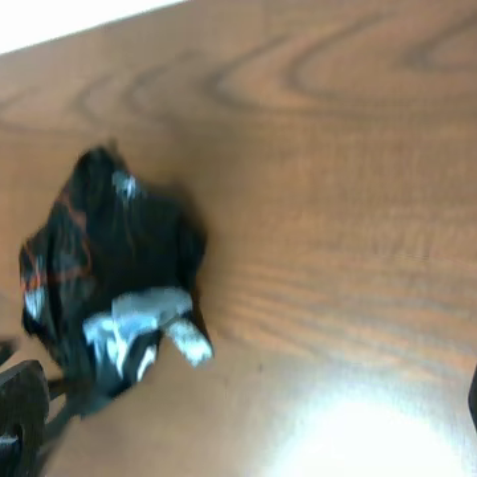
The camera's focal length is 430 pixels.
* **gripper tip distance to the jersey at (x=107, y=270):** 35.9 cm
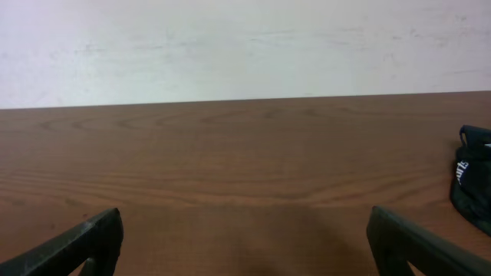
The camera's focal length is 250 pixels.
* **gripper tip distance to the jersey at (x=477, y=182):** 33.6 cm
